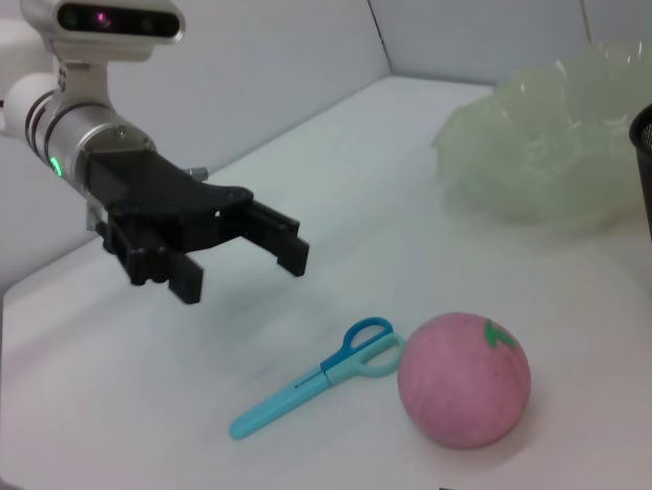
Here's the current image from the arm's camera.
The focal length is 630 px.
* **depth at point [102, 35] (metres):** 0.35
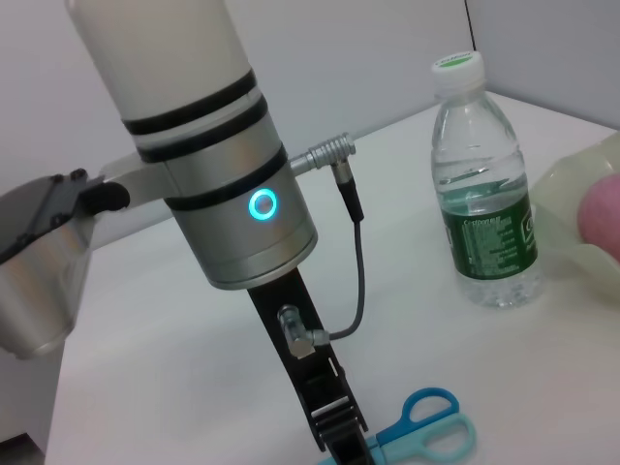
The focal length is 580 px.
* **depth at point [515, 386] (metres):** 0.36
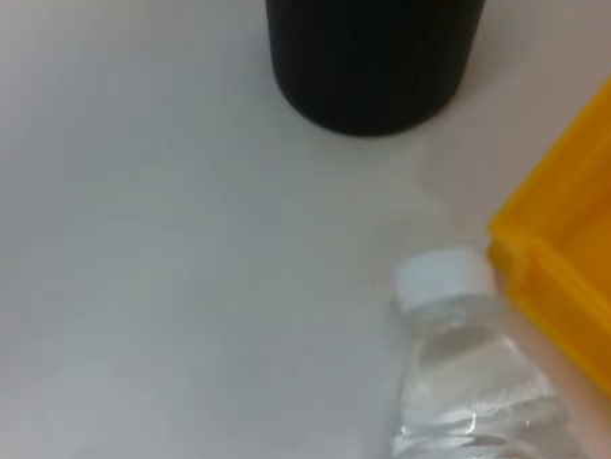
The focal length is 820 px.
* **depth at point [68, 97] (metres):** 0.34
